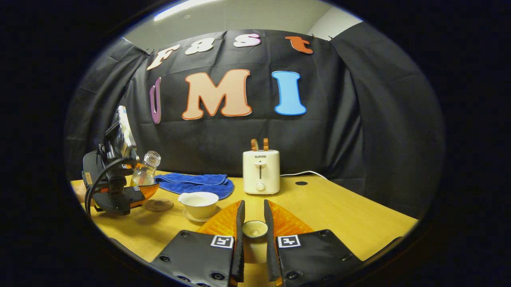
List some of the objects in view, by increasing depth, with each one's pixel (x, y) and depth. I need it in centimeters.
1. white toaster: [261, 173]; 42.8 cm
2. blue towel: [219, 185]; 50.5 cm
3. orange letter: [232, 87]; 63.4 cm
4. black curtain: [326, 140]; 63.4 cm
5. blue letter: [290, 104]; 64.3 cm

